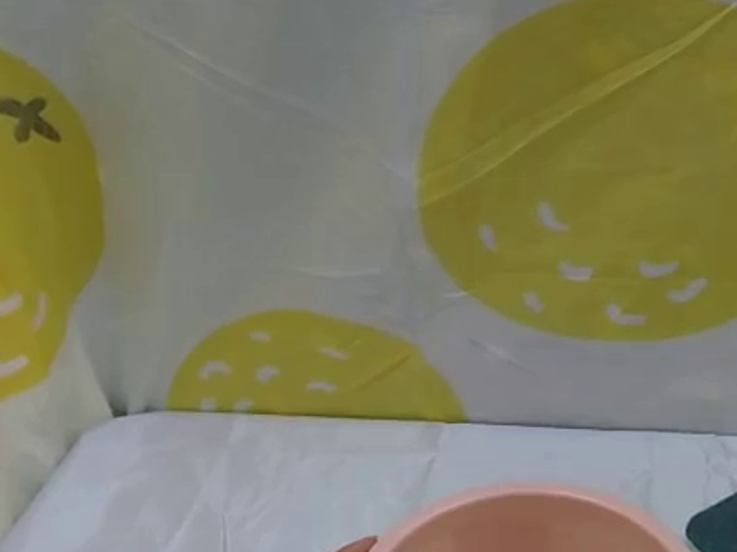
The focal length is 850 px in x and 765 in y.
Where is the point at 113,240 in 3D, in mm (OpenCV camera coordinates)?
(-213, -33, 775)

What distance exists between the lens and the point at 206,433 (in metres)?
0.833

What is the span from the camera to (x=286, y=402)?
2.721ft

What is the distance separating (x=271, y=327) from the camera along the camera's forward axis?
782 mm

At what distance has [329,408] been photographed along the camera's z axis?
0.819 metres

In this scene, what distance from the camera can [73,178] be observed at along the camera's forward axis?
76.3 centimetres

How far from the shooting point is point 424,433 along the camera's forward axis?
79.2 centimetres

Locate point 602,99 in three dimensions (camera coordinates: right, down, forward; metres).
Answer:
(0.169, -0.143, 0.598)

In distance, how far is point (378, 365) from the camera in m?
0.773

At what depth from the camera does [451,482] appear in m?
0.737

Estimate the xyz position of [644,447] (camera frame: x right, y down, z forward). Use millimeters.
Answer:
(246, 172, 729)

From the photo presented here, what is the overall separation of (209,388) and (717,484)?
0.479m

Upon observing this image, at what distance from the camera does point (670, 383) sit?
2.377 feet
